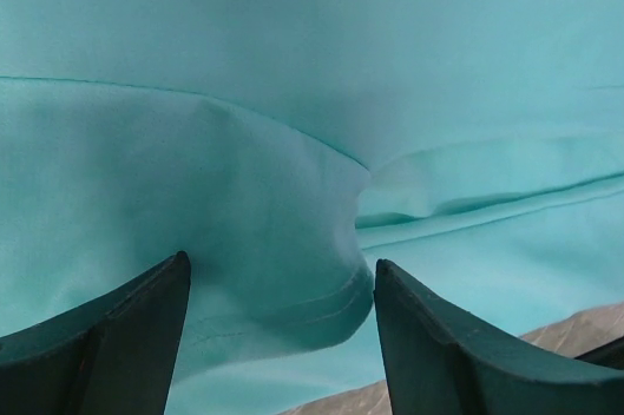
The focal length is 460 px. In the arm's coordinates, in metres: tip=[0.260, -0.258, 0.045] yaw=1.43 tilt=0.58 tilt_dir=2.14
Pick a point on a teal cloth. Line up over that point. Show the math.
Teal cloth: pixel (296, 106)
Where the gripper would land: (265, 247)
Error right in the picture ≈ 0.017 m
Error up in the picture ≈ 0.044 m
Picture right, in the arm's axes = (cos(yaw), sin(yaw)) = (cos(1.43), sin(1.43)) = (0.140, 0.990)
Picture up, in the arm's axes = (-sin(yaw), cos(yaw)) = (-0.990, 0.140)
Move = error right × picture right + error up × picture up = 0.017 × (0.140, 0.990) + 0.044 × (-0.990, 0.140) = (-0.041, 0.023) m
Goal = tip + move = (0.260, -0.258) + (-0.041, 0.023) = (0.219, -0.235) m
Distance to move = √((-0.041)² + 0.023²) = 0.047 m
Already lined up (within 0.02 m)? 0.047 ≥ 0.02, so no
